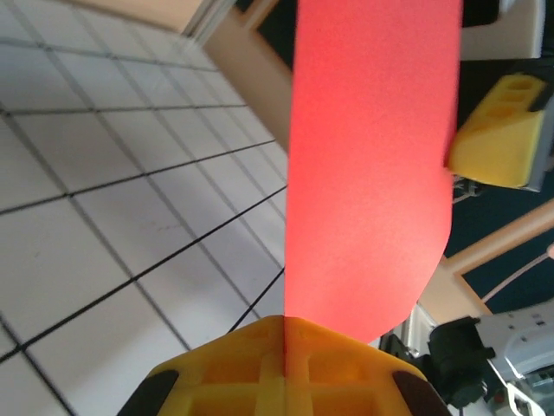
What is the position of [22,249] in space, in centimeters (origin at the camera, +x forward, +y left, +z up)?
(26.2, 19.5, -3.0)

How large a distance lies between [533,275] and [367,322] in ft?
2.322

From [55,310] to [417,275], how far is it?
0.830 feet

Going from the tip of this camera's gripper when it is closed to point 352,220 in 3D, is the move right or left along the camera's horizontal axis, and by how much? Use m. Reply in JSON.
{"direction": "right", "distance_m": 0.029}

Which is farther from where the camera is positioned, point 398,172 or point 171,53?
point 171,53

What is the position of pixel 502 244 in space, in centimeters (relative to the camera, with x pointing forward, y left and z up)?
(68.3, -45.7, -7.0)

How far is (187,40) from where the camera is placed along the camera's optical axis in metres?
0.737

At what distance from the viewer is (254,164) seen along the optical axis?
615mm

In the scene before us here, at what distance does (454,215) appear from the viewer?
2.373 ft

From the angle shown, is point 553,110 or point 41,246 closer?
point 553,110

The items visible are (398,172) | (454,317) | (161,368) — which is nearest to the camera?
(161,368)

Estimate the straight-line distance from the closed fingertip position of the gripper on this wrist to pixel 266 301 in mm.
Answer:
338

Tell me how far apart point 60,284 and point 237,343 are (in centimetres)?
25.2

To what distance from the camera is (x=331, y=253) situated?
134 mm

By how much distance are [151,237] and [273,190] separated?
28.7 cm

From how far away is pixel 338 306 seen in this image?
14.2 centimetres

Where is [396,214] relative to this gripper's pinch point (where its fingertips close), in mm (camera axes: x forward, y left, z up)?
(53, -50, 32)

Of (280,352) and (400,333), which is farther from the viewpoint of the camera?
(400,333)

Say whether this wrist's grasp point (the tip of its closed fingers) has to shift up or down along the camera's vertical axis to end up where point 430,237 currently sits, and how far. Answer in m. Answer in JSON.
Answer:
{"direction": "up", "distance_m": 0.021}

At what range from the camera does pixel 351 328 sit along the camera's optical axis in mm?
149

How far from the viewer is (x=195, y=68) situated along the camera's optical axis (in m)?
0.681

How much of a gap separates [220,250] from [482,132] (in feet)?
1.073

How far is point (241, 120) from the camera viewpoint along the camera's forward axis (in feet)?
2.269

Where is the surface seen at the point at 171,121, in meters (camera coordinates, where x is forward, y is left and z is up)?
(0.512, 0.155, 0.132)

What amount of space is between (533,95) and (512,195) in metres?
0.610

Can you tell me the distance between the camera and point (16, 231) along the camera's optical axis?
267 millimetres

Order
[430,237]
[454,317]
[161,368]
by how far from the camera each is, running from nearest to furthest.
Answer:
1. [161,368]
2. [430,237]
3. [454,317]
